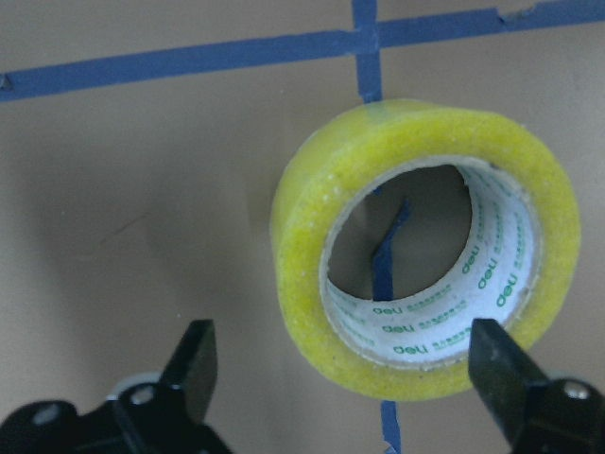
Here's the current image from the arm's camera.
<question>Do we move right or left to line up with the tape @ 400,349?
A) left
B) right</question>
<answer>B) right</answer>
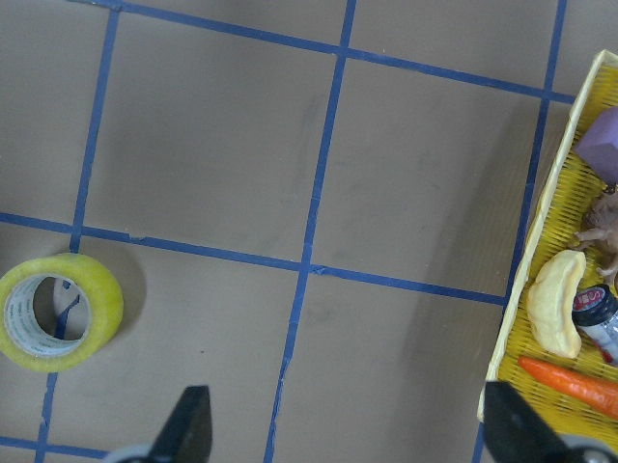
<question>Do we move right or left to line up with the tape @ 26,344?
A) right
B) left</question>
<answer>B) left</answer>
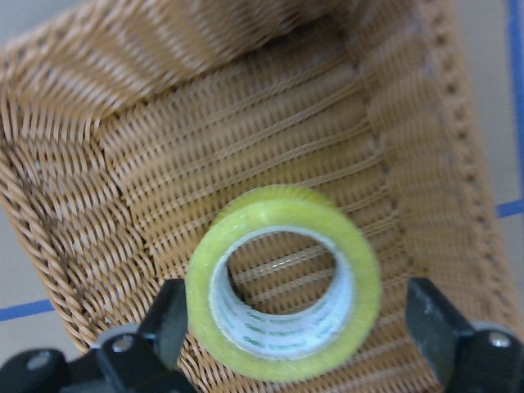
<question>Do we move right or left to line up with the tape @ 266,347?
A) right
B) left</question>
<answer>B) left</answer>
